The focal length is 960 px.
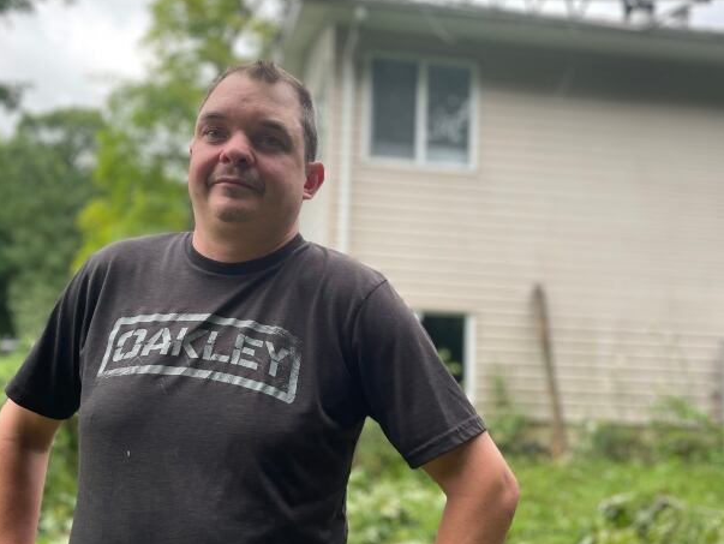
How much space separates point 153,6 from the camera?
20.3 m

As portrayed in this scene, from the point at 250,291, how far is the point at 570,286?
936cm

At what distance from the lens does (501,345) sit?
10.4 metres

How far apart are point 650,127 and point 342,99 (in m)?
3.71

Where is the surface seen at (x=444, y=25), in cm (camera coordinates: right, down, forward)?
(89, -265, 1033)

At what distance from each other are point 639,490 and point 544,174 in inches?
200

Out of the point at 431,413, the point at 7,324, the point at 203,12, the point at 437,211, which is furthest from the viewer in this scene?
the point at 7,324

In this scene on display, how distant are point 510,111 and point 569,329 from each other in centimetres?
255

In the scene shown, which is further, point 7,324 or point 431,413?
point 7,324

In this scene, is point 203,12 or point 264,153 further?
point 203,12

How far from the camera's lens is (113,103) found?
1977cm

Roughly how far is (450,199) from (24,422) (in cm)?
888

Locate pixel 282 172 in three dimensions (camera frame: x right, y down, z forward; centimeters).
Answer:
(-14, -18, 171)

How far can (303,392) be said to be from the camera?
1578 millimetres

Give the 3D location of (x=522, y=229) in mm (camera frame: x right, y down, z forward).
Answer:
(1786, -467, 10694)

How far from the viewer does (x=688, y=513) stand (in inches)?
184

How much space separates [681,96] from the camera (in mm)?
11413

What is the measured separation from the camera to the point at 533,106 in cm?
1098

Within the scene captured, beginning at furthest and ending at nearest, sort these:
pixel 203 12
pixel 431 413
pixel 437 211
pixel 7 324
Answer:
pixel 7 324, pixel 203 12, pixel 437 211, pixel 431 413

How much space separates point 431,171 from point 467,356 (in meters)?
2.04

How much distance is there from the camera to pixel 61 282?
34.4m

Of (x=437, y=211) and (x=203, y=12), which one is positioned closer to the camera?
(x=437, y=211)

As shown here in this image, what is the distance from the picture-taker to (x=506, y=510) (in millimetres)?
1560
